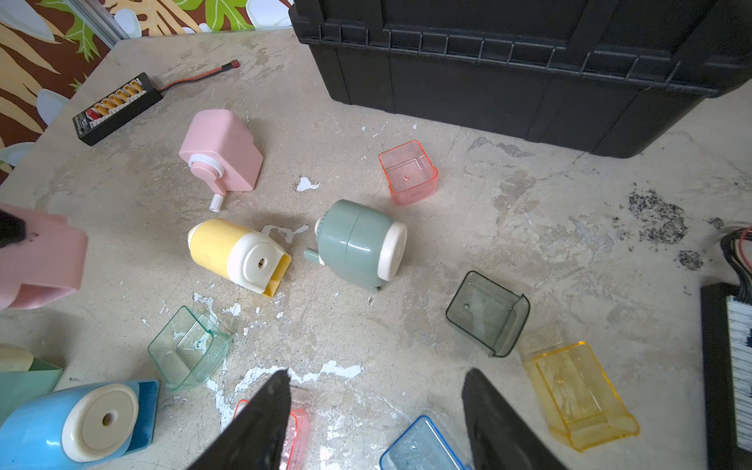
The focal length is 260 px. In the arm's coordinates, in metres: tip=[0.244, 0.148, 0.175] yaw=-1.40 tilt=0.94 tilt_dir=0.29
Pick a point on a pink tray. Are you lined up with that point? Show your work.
Pink tray: pixel (299, 423)
Spot straight below the gripper: (405, 379)
Offset right in the image ≈ -0.099 m
Offset up in the image ≈ -0.035 m
Image right, in the arm's axes = (cos(yaw), sin(yaw)) = (cos(-1.40), sin(-1.40)) = (0.170, -0.985)
Image up, in the arm's axes = (-sin(yaw), cos(yaw)) = (0.985, 0.170)
Move = offset right × image right + offset up × image up = -0.099 × (0.170, -0.985) + (-0.035) × (0.985, 0.170) = (-0.051, 0.092) m
Goal = tip + move = (0.244, 0.148) + (-0.051, 0.092) = (0.193, 0.240) m
Distance to move = √((-0.051)² + 0.092²) = 0.105 m
Lined up (within 0.02 m)? 0.105 ≥ 0.02, so no
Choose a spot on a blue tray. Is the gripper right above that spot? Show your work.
Blue tray: pixel (419, 447)
Spot straight below the gripper: (405, 379)
Offset right in the image ≈ 0.010 m
Offset up in the image ≈ -0.047 m
Image right, in the arm's axes = (cos(yaw), sin(yaw)) = (cos(-1.40), sin(-1.40)) = (0.170, -0.985)
Image up, in the arm's axes = (-sin(yaw), cos(yaw)) = (0.985, 0.170)
Move = offset right × image right + offset up × image up = 0.010 × (0.170, -0.985) + (-0.047) × (0.985, 0.170) = (-0.045, -0.018) m
Goal = tip + move = (0.244, 0.148) + (-0.045, -0.018) = (0.199, 0.130) m
Distance to move = √((-0.045)² + (-0.018)²) = 0.048 m
Lined up (within 0.02 m)? 0.048 ≥ 0.02, so no
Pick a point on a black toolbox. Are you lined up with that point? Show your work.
Black toolbox: pixel (529, 81)
Spot straight below the gripper: (405, 379)
Offset right in the image ≈ 0.136 m
Offset up in the image ≈ 0.239 m
Image right, in the arm's axes = (cos(yaw), sin(yaw)) = (cos(-1.40), sin(-1.40)) = (0.170, -0.985)
Image up, in the arm's axes = (-sin(yaw), cos(yaw)) = (0.985, 0.170)
Move = offset right × image right + offset up × image up = 0.136 × (0.170, -0.985) + 0.239 × (0.985, 0.170) = (0.259, -0.093) m
Goal = tip + move = (0.244, 0.148) + (0.259, -0.093) = (0.503, 0.055) m
Distance to move = √(0.259² + (-0.093)²) = 0.275 m
Lined up (within 0.02 m)? 0.275 ≥ 0.02, so no
